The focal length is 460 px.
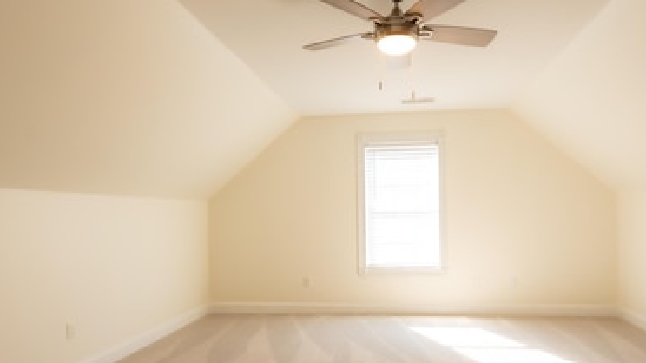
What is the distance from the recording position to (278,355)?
401cm

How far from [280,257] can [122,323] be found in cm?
207

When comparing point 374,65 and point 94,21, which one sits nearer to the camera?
point 94,21

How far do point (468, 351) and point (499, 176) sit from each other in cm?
235

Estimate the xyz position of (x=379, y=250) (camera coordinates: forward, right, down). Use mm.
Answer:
(5678, 725, 886)

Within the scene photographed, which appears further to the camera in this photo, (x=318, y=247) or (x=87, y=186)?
(x=318, y=247)

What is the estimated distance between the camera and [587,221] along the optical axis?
5.20 metres

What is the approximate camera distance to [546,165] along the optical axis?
536 centimetres

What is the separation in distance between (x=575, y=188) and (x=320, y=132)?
10.4 ft

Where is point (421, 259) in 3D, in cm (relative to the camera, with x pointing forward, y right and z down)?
(557, 123, 98)

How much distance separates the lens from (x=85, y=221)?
3.88 m

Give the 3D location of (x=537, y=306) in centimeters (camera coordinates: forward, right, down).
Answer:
(518, 257, 150)

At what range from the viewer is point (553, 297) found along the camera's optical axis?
5.18 metres

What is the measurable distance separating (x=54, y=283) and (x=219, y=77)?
1.99 meters

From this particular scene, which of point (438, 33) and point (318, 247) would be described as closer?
point (438, 33)

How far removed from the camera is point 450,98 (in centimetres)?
502

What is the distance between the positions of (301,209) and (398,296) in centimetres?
163

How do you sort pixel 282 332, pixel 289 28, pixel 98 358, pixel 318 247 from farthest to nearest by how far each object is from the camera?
pixel 318 247 → pixel 282 332 → pixel 98 358 → pixel 289 28

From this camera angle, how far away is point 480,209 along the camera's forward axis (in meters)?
5.43

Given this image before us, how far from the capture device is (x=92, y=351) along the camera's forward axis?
3800 millimetres

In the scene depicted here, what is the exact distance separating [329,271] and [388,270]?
29.2 inches

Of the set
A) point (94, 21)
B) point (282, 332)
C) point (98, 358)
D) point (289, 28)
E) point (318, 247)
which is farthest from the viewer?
point (318, 247)

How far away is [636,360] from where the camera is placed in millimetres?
3508
